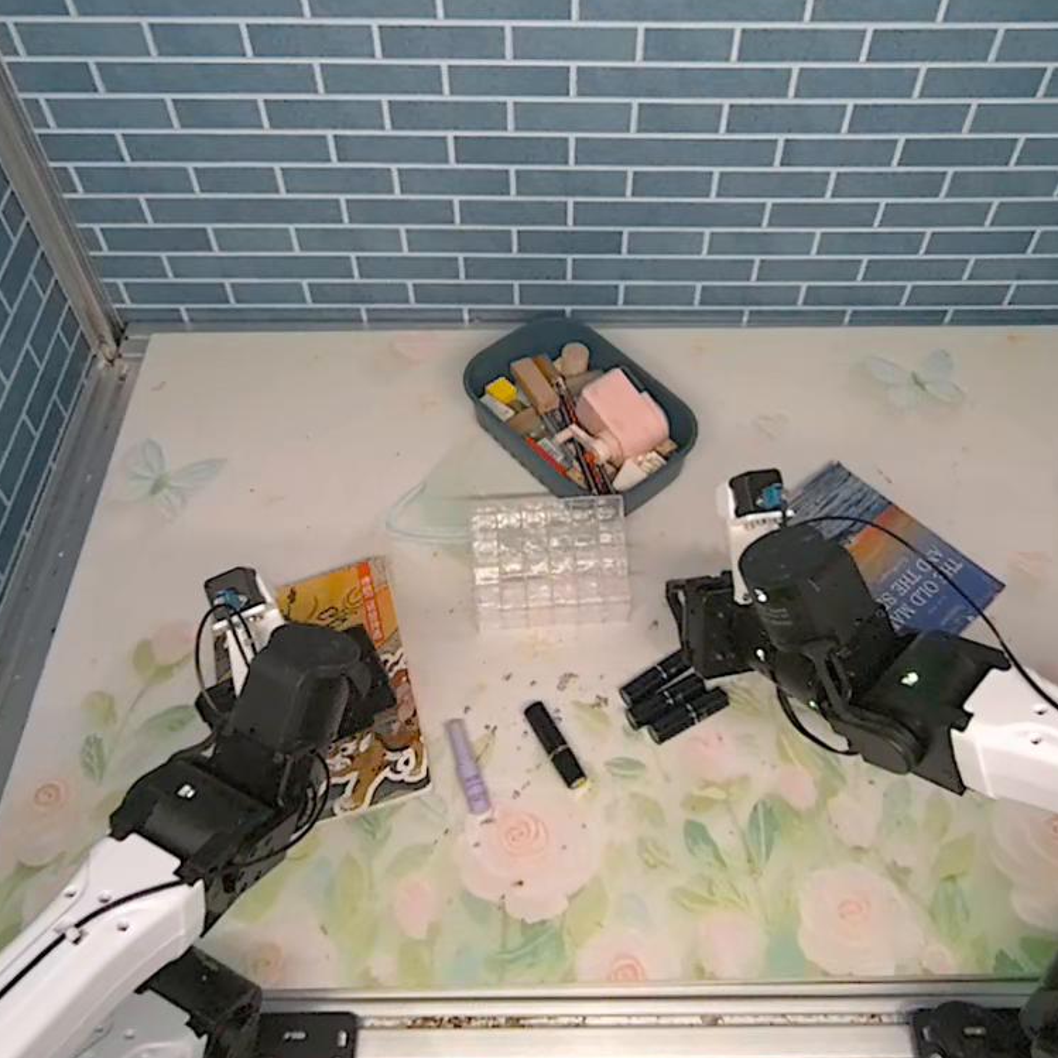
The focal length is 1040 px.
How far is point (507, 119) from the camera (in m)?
1.054
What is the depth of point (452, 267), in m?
1.201
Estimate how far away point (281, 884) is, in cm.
83.6
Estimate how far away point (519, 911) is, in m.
0.825
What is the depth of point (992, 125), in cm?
105.7
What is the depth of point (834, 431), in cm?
116.0
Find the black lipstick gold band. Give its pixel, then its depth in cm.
(569, 766), 89.3 cm
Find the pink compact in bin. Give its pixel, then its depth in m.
(612, 407), 1.068 m
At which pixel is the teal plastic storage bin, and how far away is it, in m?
(567, 401), 1.118 m
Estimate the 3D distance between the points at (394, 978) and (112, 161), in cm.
83.2
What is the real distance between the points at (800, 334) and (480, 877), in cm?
72.6
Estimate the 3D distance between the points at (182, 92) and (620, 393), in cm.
53.0
